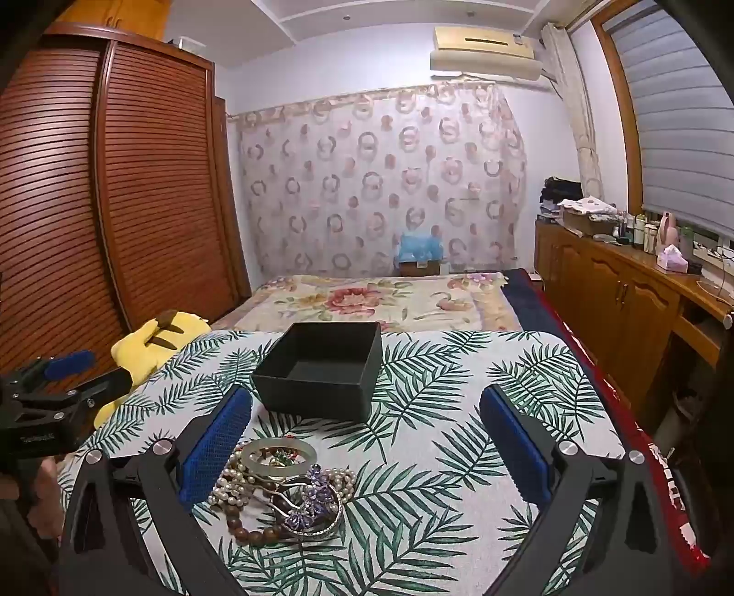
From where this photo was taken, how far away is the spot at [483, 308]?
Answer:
1113 mm
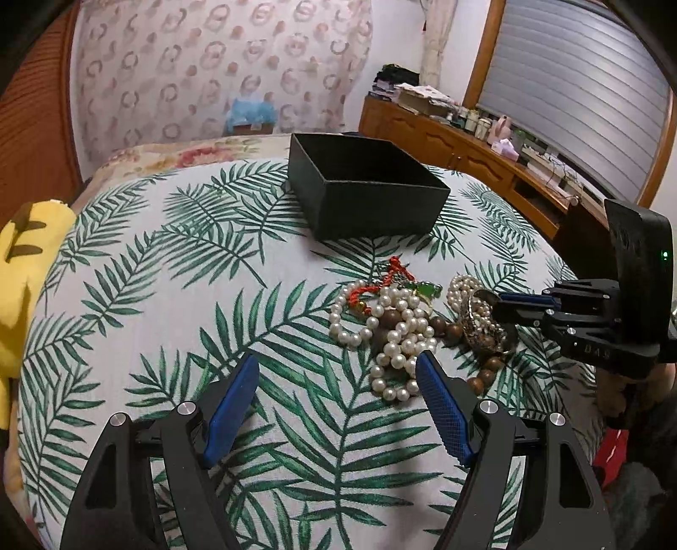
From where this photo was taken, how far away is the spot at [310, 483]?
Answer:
100 mm
